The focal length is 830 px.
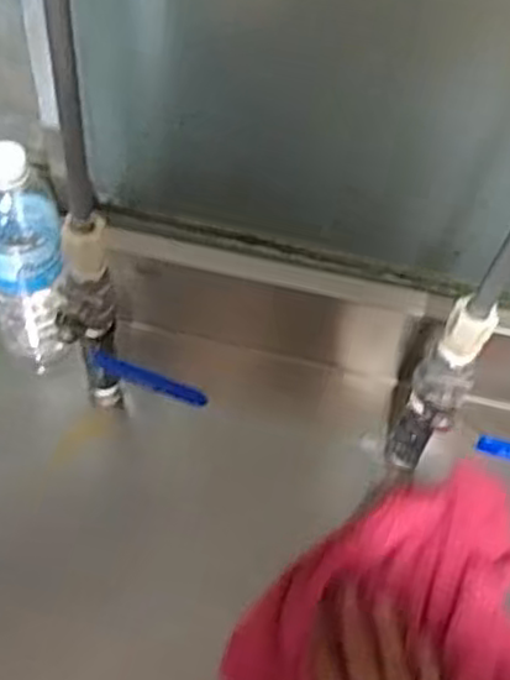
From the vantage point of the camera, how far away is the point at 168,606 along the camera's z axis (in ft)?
2.172

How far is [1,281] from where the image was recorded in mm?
601

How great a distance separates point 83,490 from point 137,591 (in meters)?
0.091

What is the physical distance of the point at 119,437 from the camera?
0.693 m

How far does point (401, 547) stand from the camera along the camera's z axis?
611 mm

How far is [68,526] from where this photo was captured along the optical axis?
2.154ft

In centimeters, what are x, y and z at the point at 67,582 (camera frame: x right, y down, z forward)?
(-14.5, 18.7, 63.5)

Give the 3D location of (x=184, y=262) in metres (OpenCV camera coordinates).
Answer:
(-0.062, -0.066, 0.708)

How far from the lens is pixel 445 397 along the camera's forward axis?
549 millimetres

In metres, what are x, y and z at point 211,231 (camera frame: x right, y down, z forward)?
(-0.038, -0.093, 0.709)

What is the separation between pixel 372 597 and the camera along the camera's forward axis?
1.950 feet

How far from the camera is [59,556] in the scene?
0.642 m

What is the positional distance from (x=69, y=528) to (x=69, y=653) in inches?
3.66

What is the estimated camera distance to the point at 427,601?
601mm
